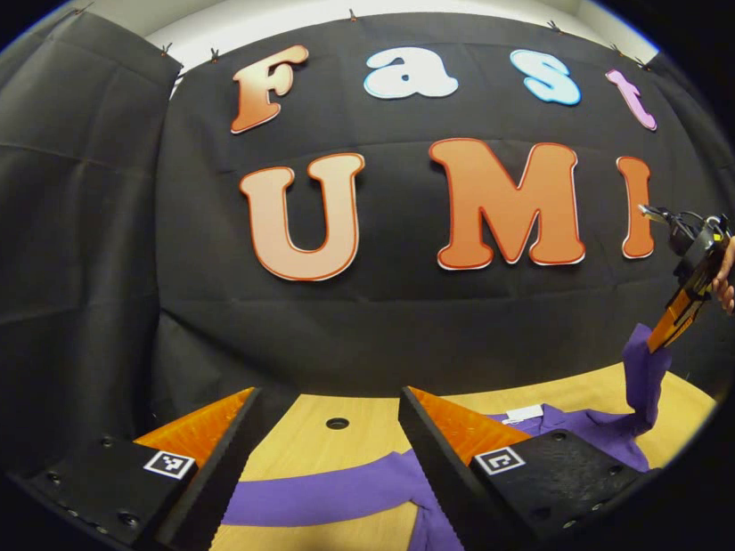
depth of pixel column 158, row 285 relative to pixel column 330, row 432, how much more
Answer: 16.2 centimetres.
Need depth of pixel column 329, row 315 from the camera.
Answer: 73.7 centimetres.
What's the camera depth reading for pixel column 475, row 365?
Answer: It's 71.5 centimetres away.
